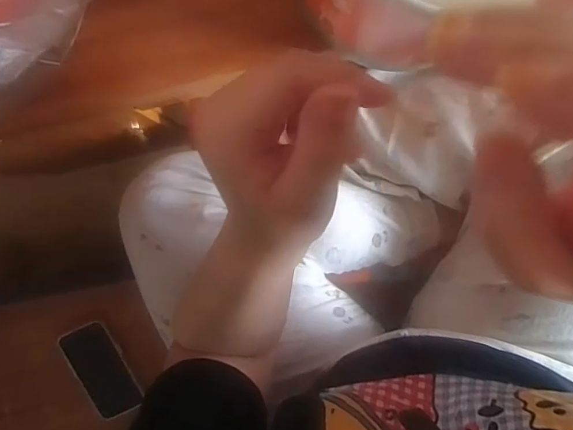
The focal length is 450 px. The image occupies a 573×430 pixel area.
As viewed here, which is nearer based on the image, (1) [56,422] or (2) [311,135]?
(2) [311,135]

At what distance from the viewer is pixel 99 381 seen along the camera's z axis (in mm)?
654

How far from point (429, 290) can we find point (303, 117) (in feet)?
1.492

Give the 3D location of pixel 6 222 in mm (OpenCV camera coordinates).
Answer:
(-597, 16, 897)

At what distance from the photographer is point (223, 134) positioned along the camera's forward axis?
0.600ft

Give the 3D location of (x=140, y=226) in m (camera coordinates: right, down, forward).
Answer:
(-0.154, 0.012, 0.456)

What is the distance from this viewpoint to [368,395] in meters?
0.350

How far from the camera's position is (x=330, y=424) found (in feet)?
1.065

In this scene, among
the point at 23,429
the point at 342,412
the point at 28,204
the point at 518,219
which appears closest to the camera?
the point at 518,219

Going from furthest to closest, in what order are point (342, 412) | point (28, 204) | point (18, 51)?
point (28, 204) > point (342, 412) > point (18, 51)

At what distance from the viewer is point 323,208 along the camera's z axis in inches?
8.59

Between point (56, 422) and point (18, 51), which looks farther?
point (56, 422)

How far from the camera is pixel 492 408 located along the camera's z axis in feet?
1.054

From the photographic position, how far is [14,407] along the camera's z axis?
2.069 feet

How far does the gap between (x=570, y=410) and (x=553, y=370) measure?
19.4 cm

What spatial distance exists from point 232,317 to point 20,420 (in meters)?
0.526

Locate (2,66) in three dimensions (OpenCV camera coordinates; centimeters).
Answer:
(-14.9, -7.8, 22.0)

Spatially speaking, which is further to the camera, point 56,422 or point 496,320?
point 56,422

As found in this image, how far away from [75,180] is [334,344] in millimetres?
774

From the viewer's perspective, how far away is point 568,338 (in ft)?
1.587

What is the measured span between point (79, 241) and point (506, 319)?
859mm

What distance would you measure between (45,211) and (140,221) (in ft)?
2.084

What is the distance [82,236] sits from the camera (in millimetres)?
992
